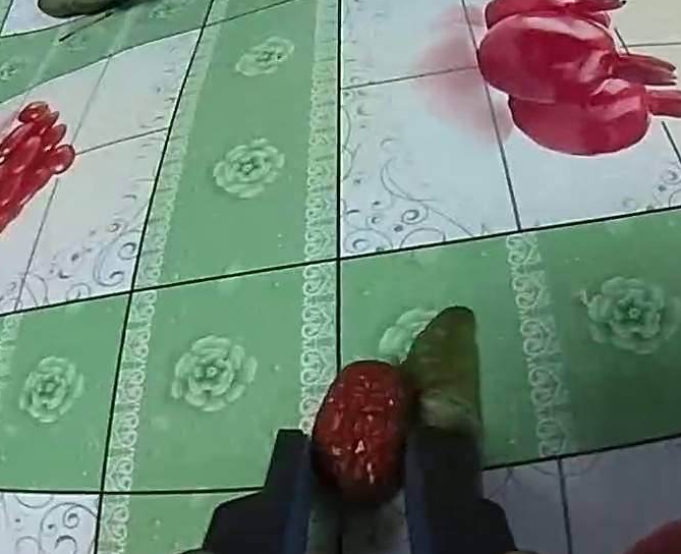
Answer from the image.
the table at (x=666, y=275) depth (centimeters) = 13.3
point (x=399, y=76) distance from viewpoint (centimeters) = 19.5
